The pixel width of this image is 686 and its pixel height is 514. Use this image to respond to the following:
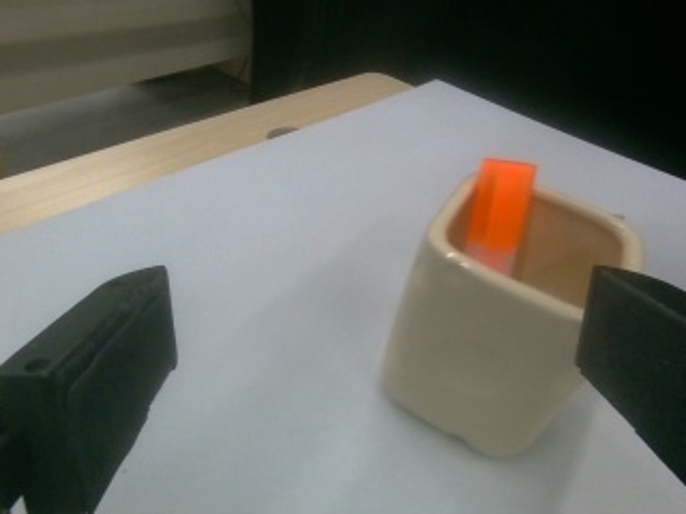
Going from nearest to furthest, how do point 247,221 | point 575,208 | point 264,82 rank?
point 575,208 → point 247,221 → point 264,82

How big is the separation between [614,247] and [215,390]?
20.2cm

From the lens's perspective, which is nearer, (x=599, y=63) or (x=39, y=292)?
(x=39, y=292)

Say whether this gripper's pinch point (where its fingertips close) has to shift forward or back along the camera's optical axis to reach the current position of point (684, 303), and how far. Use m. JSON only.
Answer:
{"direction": "back", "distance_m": 0.036}

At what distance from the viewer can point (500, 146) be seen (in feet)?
1.634

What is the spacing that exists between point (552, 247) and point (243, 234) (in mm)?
202

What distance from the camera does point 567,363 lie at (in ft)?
0.570

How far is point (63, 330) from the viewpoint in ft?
0.218

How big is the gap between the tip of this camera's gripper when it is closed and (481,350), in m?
0.095

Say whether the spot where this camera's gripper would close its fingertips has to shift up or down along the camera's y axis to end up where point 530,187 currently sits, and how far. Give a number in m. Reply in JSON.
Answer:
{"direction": "up", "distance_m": 0.039}

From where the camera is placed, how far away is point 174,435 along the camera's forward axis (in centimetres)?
21.7

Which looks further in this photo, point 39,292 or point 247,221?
point 247,221

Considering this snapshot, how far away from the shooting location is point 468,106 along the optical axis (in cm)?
56.9

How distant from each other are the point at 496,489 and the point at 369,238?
186 mm

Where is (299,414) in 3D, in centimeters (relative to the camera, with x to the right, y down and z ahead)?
(-2.2, 8.0, 23.5)

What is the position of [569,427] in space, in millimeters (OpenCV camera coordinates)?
(122, 92, 253)

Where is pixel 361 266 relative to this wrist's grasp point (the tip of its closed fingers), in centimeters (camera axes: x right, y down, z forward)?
(0.6, -0.1, 21.2)

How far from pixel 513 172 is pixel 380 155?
24.8 cm

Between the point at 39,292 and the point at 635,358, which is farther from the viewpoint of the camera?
the point at 39,292

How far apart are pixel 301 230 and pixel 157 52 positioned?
145.7 centimetres

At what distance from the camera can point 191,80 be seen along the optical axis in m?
2.082

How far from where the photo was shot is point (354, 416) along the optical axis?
0.784ft

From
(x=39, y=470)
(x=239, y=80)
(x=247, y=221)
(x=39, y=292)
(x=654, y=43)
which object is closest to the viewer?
(x=39, y=470)

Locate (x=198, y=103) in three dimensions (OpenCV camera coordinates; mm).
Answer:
(-608, -643, 1929)

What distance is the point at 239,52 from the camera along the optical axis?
178.3 cm

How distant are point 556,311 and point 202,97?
2.058 metres

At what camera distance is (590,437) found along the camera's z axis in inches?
9.83
